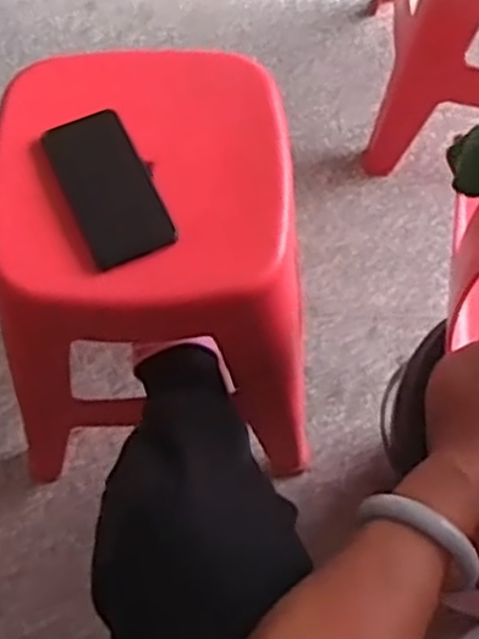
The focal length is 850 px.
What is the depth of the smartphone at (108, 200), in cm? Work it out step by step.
Edges: (79, 118), (142, 259)
True span across the view: about 14.5 cm
Apparent span = sqrt((142 - 79)^2 + (259 - 118)^2) = 154 px
Depth = focal length * true span / apparent span = 850 * 14.5 / 154 = 80.0 cm
